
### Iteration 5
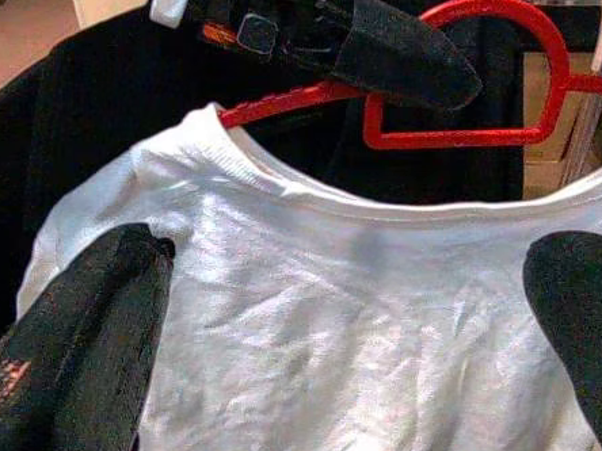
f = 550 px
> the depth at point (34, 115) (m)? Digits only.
0.272
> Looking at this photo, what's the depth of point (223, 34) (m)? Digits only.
0.158
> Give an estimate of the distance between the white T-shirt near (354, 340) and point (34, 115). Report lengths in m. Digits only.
0.200
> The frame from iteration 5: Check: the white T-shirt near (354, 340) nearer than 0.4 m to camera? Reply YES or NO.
YES
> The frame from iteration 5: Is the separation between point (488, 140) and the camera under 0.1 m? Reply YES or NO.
NO

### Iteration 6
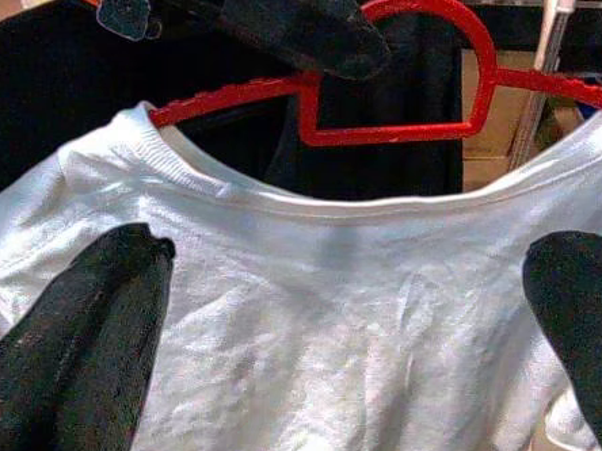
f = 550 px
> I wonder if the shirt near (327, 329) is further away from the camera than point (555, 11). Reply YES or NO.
NO
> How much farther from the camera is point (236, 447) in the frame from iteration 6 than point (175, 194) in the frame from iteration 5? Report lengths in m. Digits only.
0.100
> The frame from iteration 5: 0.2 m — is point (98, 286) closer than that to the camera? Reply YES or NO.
YES
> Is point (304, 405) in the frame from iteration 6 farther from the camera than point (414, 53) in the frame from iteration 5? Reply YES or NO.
YES
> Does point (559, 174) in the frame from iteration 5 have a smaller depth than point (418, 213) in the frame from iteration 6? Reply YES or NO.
NO
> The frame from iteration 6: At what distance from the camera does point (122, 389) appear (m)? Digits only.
0.084
